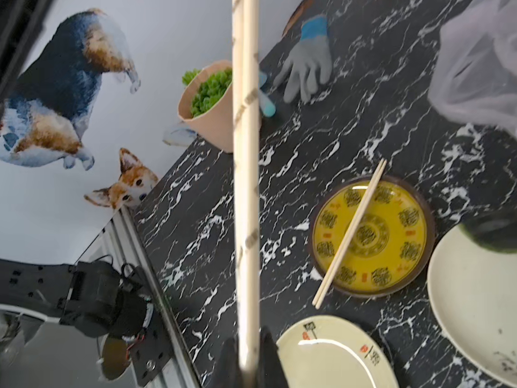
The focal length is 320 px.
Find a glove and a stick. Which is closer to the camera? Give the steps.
Glove: at (308, 64), depth: about 61.0 cm
Stick: at (377, 174), depth: about 41.1 cm
Compare the depths: 41.1 < 61.0
Closer: stick
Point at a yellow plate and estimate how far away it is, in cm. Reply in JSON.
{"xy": [393, 241], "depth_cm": 37.6}
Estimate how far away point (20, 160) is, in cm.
63.7
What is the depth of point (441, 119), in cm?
42.5
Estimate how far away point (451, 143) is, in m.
0.400
